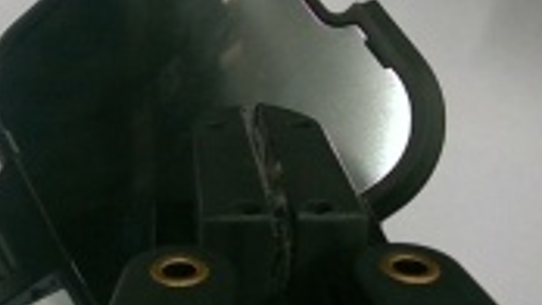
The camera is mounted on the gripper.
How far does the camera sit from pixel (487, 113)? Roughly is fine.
about 0.31 m
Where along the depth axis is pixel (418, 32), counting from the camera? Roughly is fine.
about 0.33 m
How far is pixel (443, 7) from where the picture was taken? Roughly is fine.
about 0.34 m
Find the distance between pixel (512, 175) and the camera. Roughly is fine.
about 0.30 m
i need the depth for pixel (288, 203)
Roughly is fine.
about 0.09 m
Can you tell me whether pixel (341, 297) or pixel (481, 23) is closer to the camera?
pixel (341, 297)
